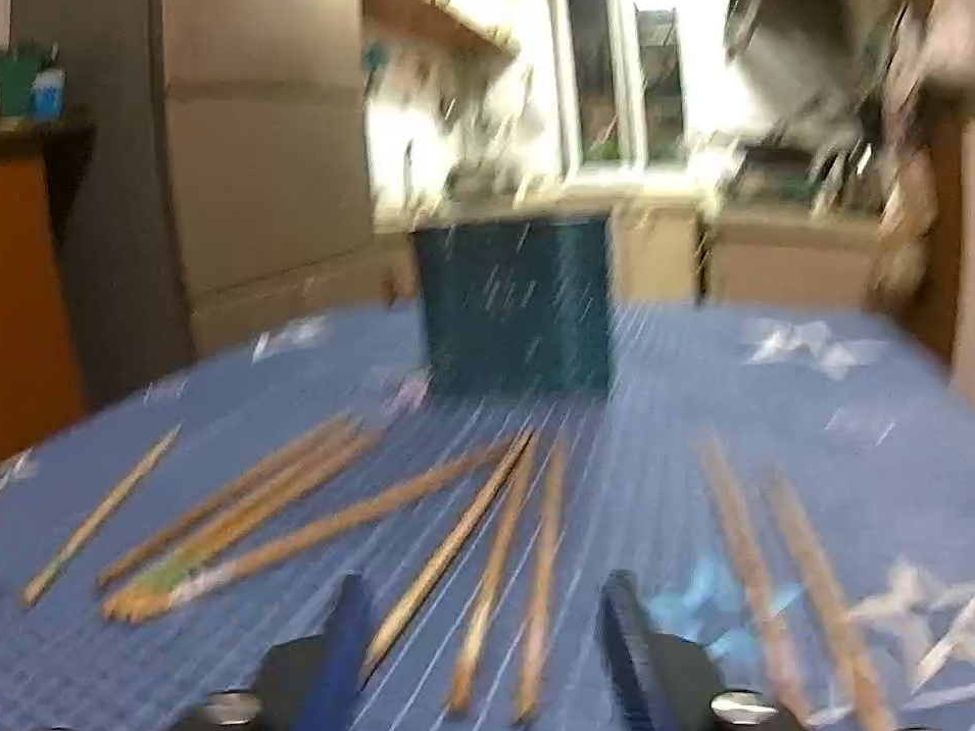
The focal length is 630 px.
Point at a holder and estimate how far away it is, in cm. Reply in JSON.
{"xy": [514, 305], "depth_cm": 43.9}
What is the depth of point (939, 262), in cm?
109.9
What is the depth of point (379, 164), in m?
2.480
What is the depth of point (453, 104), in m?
3.112
